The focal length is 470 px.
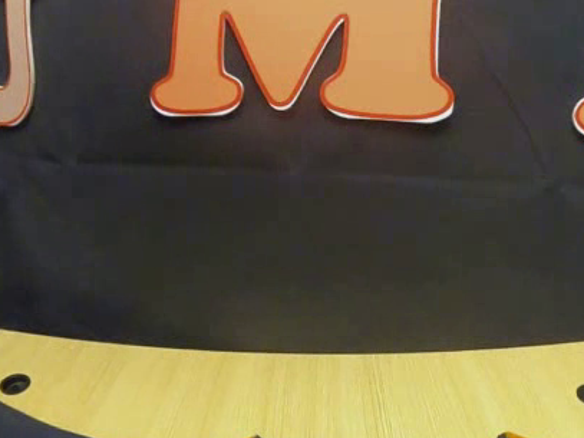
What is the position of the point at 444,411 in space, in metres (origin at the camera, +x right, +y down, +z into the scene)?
(0.194, 0.289, 0.541)

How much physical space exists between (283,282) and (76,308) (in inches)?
15.12

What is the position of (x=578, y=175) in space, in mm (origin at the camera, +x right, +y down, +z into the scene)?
(376, -71, 529)

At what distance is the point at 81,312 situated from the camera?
742 millimetres

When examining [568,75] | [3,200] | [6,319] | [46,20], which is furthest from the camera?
[6,319]

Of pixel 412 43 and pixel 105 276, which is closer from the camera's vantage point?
pixel 412 43

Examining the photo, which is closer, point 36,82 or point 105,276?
point 36,82

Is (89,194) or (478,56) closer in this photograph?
(478,56)

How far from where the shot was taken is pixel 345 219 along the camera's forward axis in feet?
1.976

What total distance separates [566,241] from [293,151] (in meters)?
0.407

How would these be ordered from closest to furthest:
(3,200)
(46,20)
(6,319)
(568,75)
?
1. (568,75)
2. (46,20)
3. (3,200)
4. (6,319)

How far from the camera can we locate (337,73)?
517 mm

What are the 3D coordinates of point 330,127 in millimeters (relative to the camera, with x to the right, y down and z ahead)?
(44, -126, 550)

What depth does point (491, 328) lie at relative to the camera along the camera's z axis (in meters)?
0.655

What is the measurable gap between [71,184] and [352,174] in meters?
0.416

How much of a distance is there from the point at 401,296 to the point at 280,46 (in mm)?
417

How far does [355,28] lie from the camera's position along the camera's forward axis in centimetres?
49.1

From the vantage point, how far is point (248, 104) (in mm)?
552

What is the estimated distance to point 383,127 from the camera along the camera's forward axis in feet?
1.772

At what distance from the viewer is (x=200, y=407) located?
22.96 inches

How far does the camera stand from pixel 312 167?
57.6 cm

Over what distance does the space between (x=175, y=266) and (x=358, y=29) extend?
0.444 meters

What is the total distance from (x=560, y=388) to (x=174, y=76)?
72.4cm
